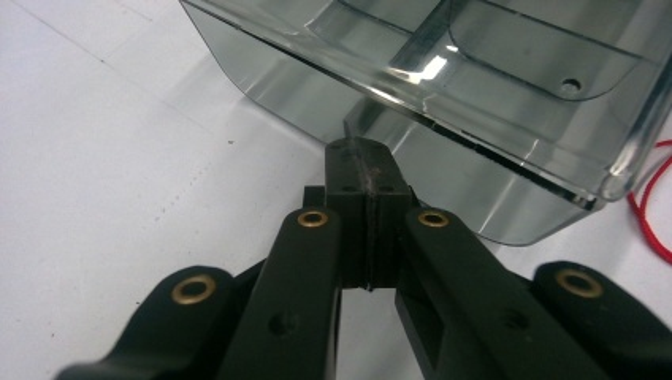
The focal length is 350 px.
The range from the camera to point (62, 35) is 6.7 inches.
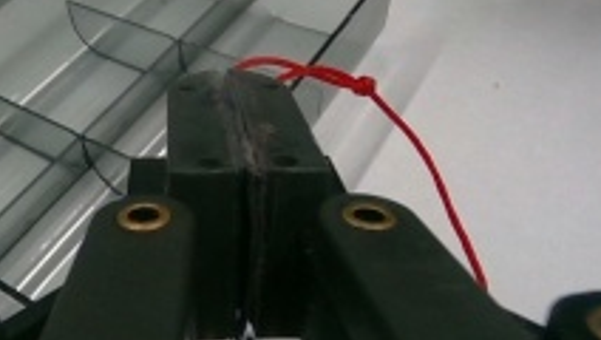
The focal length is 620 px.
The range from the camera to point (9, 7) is 8.8 inches.
